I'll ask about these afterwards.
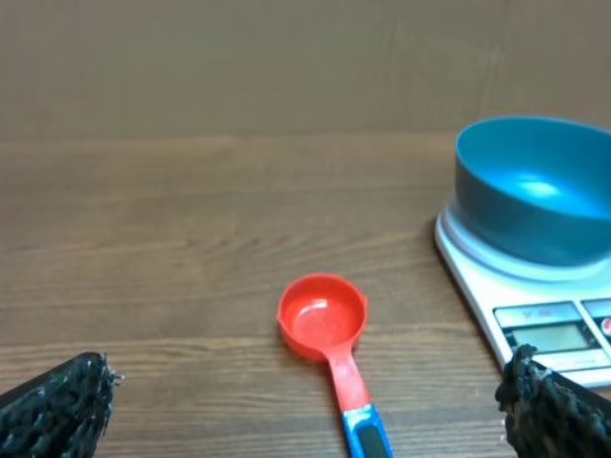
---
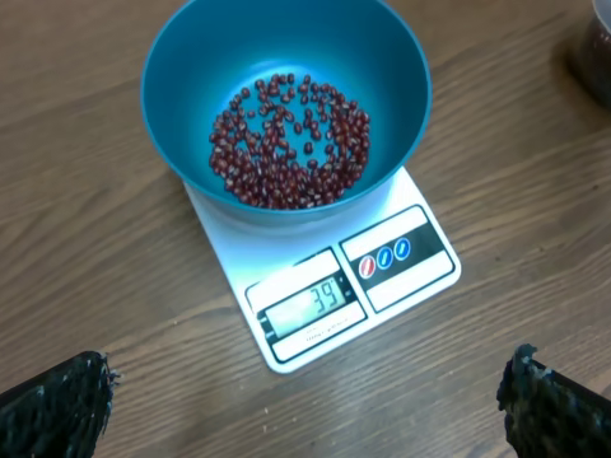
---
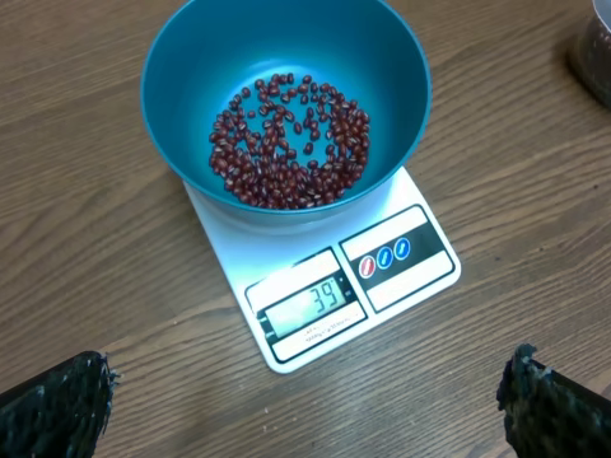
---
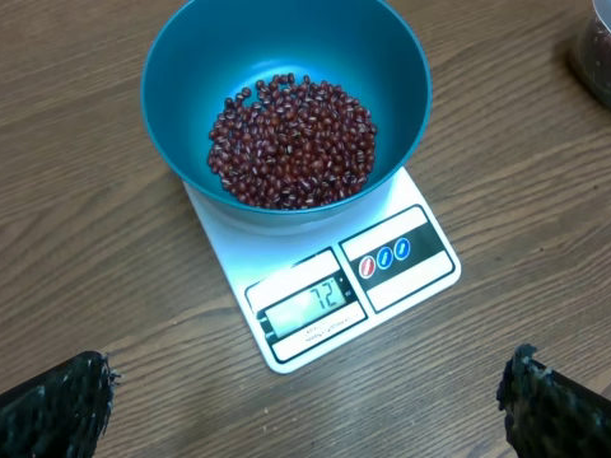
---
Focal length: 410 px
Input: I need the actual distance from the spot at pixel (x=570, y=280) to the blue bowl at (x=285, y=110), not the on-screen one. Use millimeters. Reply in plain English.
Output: The estimated distance from the blue bowl at (x=285, y=110) to the spot at pixel (x=570, y=280) is 249mm.
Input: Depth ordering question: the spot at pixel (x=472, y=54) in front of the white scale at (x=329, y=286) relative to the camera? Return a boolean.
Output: false
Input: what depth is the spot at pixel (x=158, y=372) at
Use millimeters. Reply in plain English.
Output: From the look of it, the spot at pixel (x=158, y=372) is 283mm from the camera.
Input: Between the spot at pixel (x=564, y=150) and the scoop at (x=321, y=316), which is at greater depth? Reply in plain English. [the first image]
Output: Of the spot at pixel (x=564, y=150) and the scoop at (x=321, y=316), the more remote from the camera is the spot at pixel (x=564, y=150).
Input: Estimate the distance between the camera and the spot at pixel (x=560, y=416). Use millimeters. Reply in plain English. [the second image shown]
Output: The range from the camera to the spot at pixel (x=560, y=416) is 76mm.
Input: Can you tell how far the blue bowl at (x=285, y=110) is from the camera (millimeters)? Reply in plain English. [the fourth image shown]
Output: The blue bowl at (x=285, y=110) lies at roughly 298mm from the camera.
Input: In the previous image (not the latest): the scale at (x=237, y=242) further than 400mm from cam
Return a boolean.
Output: false
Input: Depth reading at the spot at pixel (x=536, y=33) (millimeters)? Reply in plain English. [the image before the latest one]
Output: From where the picture was taken, the spot at pixel (x=536, y=33) is about 386mm away.
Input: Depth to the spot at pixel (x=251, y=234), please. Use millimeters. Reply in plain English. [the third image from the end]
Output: Measured from the camera, the spot at pixel (x=251, y=234) is 291mm away.
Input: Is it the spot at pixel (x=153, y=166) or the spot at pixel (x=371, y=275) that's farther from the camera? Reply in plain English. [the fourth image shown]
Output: Of the spot at pixel (x=153, y=166) and the spot at pixel (x=371, y=275), the more distant from the viewpoint is the spot at pixel (x=153, y=166).
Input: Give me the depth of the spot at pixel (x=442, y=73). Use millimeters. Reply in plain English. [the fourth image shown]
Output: The distance from the camera to the spot at pixel (x=442, y=73) is 369mm.
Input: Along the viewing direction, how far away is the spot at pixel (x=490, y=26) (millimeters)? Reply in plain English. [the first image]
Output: Along the camera's viewing axis, the spot at pixel (x=490, y=26) is 547mm out.
